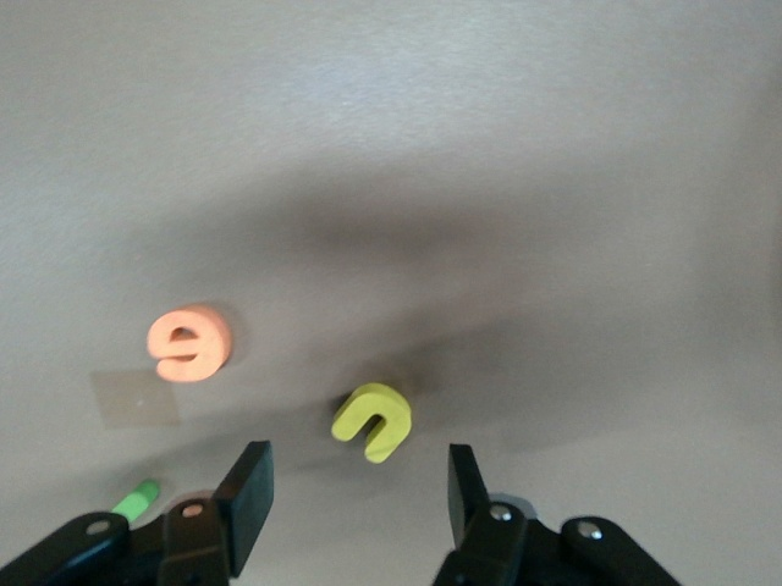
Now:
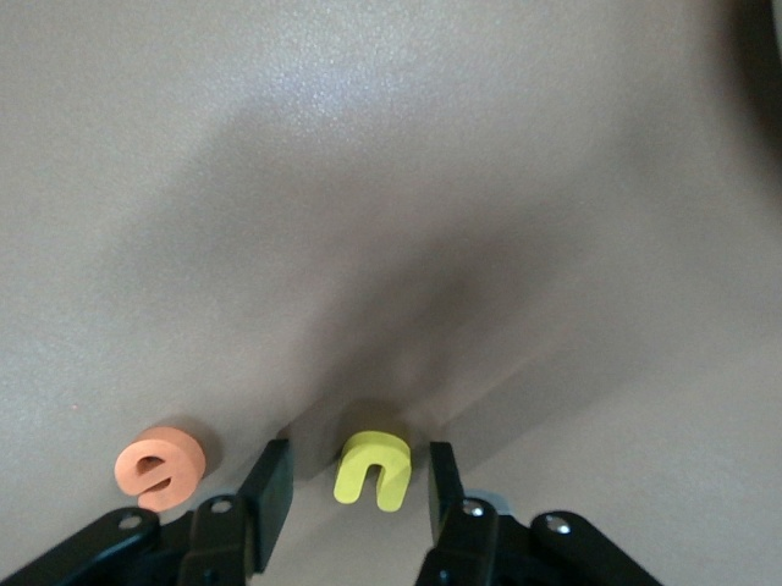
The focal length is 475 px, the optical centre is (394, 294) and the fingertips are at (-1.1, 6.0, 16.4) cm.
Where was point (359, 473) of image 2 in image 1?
[361, 419]
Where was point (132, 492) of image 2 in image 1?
[158, 354]
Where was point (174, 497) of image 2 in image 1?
[192, 373]
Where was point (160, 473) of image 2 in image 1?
[189, 346]
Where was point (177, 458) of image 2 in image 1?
[209, 339]
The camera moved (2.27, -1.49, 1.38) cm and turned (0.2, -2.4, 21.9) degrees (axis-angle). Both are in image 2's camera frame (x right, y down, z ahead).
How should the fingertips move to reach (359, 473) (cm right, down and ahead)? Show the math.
Same point in image 1: (361, 419)
Lens distortion: small
Without the rotation = (361, 419) rotated by (-0.2, 2.4, -21.9) degrees = (430, 420)
Shift in x = 430 - 359 = 71 px
Pixels from centre = 430 - 394 = 36 px
Depth = (focal length * move right - pixels from centre * move ahead) / shift = (475 * 2.27 - 36 * 1.38) / 71 = (1078.25 - 49.68) / 71 = 1028.57 / 71 = 14.5 cm
Right of the camera = (x - centre x) * depth / focal length = (359 - 394) * 14.5 / 475 = -1.1 cm
Down from the camera = (y - centre y) * depth / focal length = (473 - 294) * 14.5 / 475 = 5.5 cm
From the fingertips = (right, down, depth) - fingertips = (-1.1, 5.5, 14.5) - (-1.1, 6.0, 16.4) = (0.0, -0.5, -1.9) cm
Is that point where the fingertips would close? yes
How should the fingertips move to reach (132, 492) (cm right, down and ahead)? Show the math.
Same point in image 1: (158, 354)
Lens distortion: small
Without the rotation = (158, 354) rotated by (-0.2, 2.4, -21.9) degrees = (220, 433)
Shift in x = 220 - 132 = 88 px
Pixels from centre = 220 - 394 = -174 px
Depth = (focal length * move right - pixels from centre * move ahead) / shift = (475 * 2.27 - (-174) * 1.38) / 88 = (1078.25 - (-240.12)) / 88 = 1318.37 / 88 = 15.0 cm
Right of the camera = (x - centre x) * depth / focal length = (132 - 394) * 15.0 / 475 = -8.3 cm
Down from the camera = (y - centre y) * depth / focal length = (492 - 294) * 15.0 / 475 = 6.3 cm
From the fingertips = (right, down, depth) - fingertips = (-8.3, 6.3, 15.0) - (-1.1, 6.0, 16.4) = (-7.2, 0.3, -1.4) cm
Is that point where the fingertips would close? no
